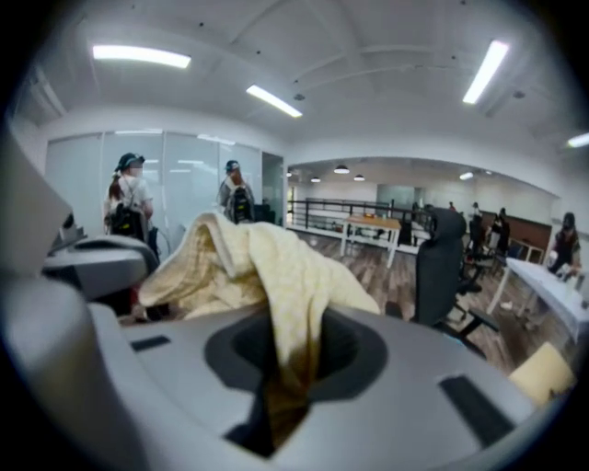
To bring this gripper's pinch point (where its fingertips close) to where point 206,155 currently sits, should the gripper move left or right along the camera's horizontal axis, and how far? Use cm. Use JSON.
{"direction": "left", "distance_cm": 190.2}

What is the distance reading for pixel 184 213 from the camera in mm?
2313

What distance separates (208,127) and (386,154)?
4.17 meters

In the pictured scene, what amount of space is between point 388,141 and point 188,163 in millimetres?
4526

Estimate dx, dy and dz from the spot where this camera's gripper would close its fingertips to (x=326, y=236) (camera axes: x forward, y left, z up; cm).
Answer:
(397.3, -89.7, -10.3)

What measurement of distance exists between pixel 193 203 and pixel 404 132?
501.7 cm

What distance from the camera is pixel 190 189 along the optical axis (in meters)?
2.32

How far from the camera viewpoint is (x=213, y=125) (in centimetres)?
236.7

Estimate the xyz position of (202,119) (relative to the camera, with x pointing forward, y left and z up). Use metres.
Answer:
(2.141, 2.011, 2.423)

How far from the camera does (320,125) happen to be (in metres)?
3.55

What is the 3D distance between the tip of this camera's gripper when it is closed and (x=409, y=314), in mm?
1958

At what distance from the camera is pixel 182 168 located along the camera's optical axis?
2.12m

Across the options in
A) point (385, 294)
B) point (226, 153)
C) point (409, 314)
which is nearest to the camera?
point (409, 314)

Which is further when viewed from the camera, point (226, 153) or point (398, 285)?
point (226, 153)

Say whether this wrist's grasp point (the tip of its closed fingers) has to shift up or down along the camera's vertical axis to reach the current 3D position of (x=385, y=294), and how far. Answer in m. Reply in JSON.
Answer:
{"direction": "down", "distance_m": 0.800}

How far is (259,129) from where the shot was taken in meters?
3.30

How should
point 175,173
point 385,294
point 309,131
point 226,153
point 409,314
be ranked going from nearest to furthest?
1. point 409,314
2. point 385,294
3. point 175,173
4. point 226,153
5. point 309,131

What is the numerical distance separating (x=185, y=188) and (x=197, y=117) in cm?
157.6

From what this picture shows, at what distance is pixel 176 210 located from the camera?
217.4cm

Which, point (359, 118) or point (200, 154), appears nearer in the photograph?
point (200, 154)

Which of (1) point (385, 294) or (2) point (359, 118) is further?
(2) point (359, 118)

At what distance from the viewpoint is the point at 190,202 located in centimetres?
236.3

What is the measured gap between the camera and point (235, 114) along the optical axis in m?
2.66

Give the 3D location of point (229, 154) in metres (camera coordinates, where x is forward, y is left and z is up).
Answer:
(2.818, 1.569, 1.823)

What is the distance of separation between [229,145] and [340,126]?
3.00 meters

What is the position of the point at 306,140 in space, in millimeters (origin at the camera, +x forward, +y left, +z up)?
(3944, -303, 2918)

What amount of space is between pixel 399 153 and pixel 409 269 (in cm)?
265.4
